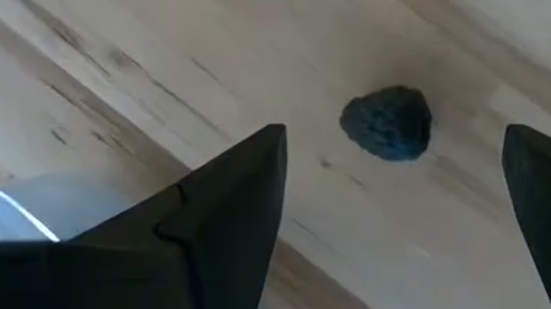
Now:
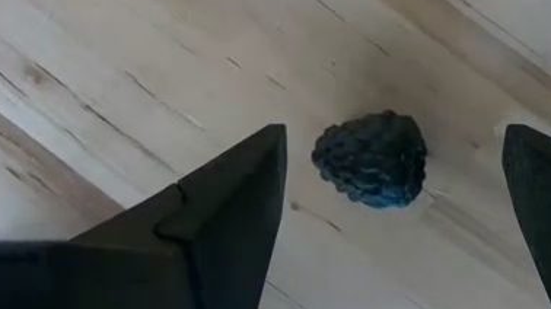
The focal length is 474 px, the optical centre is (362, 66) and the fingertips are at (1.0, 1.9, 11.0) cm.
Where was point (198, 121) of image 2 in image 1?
[245, 96]
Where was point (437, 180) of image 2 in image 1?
[440, 142]
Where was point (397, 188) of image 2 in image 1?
[408, 145]
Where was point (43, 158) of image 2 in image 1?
[122, 125]
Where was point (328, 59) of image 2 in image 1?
[352, 44]
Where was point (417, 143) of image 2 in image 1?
[424, 111]
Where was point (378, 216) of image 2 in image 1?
[392, 169]
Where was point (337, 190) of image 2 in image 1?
[360, 147]
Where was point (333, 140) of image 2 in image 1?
[356, 109]
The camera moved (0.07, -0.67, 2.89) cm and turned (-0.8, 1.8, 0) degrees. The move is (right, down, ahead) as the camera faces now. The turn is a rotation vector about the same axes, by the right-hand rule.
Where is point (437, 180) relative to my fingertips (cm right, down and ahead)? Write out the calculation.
In image 1: (440, 142)
Lens distortion: small
Without the rotation = (440, 142) rotated by (0.8, -1.8, 0) degrees = (425, 135)
Disparity in y = 135 - 180 = -45 px
Pixels from centre = 135 - 66 = 69 px
Depth = (focal length × move down - pixels from centre × move ahead) / disparity = (474 × (-0.67) - 69 × 2.89) / (-45) = (-317.58 - 199.41) / (-45) = -516.99 / (-45) = 11.5 cm
Right of the camera = (x - centre x) × depth / focal length = (437 - 362) × 11.5 / 474 = 1.8 cm
Down from the camera = (y - centre y) × depth / focal length = (180 - 66) × 11.5 / 474 = 2.8 cm
From the fingertips = (right, down, depth) - fingertips = (1.8, 2.8, 11.5) - (1.0, 1.9, 11.0) = (0.8, 0.9, 0.5) cm
Would the fingertips close on that exact spot? maybe
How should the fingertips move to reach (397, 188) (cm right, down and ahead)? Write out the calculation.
In image 1: (408, 145)
Lens distortion: small
Without the rotation = (408, 145) rotated by (0.8, -1.8, 0) degrees = (393, 138)
Disparity in y = 138 - 188 = -50 px
Pixels from centre = 138 - 66 = 72 px
Depth = (focal length × move down - pixels from centre × move ahead) / disparity = (474 × (-0.67) - 72 × 2.89) / (-50) = (-317.58 - 208.08) / (-50) = -525.66 / (-50) = 10.5 cm
Right of the camera = (x - centre x) × depth / focal length = (397 - 362) × 10.5 / 474 = 0.8 cm
Down from the camera = (y - centre y) × depth / focal length = (188 - 66) × 10.5 / 474 = 2.7 cm
From the fingertips = (right, down, depth) - fingertips = (0.8, 2.7, 10.5) - (1.0, 1.9, 11.0) = (-0.2, 0.8, -0.5) cm
Would the fingertips close on that exact spot? yes
